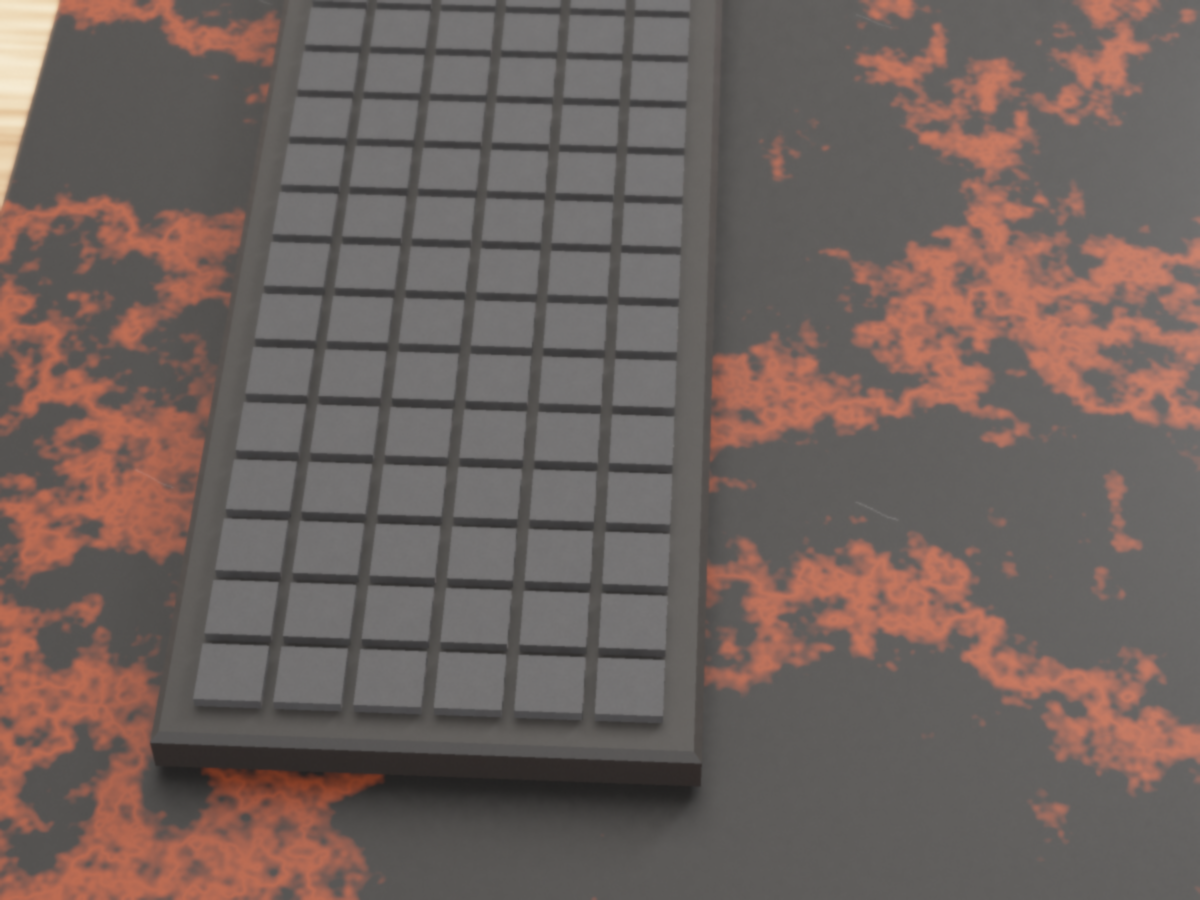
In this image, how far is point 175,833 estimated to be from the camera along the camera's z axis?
2.082 ft

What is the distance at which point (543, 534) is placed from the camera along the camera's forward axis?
2.194ft

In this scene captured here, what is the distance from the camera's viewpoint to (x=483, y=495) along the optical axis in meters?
0.677

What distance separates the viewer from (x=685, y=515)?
676mm

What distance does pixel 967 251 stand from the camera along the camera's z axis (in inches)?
29.63

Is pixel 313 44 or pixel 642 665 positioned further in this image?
pixel 313 44

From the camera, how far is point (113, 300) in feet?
2.435

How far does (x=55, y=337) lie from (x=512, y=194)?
5.14 inches

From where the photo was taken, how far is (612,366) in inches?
27.86

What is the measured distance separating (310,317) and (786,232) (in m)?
0.138

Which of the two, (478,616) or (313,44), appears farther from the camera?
(313,44)

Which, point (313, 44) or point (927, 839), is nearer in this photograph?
point (927, 839)

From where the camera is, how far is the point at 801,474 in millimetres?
702

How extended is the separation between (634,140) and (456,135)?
0.164 ft

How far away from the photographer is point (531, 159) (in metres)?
0.752

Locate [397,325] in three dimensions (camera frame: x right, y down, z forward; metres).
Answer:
(-0.054, -0.033, 0.717)

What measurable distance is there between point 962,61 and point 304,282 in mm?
215

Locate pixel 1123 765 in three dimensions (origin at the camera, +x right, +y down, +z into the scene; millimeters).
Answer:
(125, 75, 646)

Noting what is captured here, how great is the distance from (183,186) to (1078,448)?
263 mm

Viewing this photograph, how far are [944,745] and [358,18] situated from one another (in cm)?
28.6

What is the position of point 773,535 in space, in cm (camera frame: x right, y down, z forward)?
(4.4, 2.2, 69.0)
